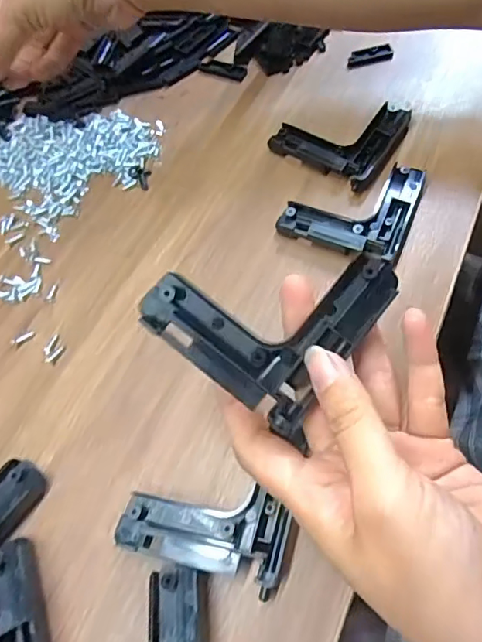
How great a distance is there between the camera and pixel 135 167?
1.116ft

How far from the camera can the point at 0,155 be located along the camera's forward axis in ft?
1.185

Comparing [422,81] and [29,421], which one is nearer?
[29,421]

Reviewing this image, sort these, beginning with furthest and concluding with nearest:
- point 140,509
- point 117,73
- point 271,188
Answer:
1. point 117,73
2. point 271,188
3. point 140,509

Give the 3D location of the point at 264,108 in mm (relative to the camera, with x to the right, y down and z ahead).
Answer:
(18, -154, 348)

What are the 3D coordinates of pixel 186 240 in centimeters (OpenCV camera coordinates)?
(-3.0, -5.2, 31.9)

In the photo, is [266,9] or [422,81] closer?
[266,9]

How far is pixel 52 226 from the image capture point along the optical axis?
33.5 cm

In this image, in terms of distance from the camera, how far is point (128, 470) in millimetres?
272

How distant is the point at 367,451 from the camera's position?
16.7 cm

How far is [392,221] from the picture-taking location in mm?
286

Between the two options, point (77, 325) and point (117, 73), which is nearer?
point (77, 325)

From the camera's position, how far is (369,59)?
350 millimetres

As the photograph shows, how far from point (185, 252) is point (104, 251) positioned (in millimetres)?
48

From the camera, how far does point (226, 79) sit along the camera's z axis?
1.201 ft

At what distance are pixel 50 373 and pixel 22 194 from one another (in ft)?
0.409

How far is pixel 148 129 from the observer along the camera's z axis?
1.160ft

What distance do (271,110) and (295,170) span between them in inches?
2.28

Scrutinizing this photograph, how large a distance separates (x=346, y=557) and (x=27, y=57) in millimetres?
339

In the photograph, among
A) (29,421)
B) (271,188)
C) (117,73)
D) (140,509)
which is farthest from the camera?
(117,73)

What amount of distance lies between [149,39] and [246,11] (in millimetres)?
126

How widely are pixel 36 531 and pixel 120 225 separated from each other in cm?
16.5

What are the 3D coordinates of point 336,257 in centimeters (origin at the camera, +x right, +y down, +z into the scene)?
(5.8, -3.8, 29.0)
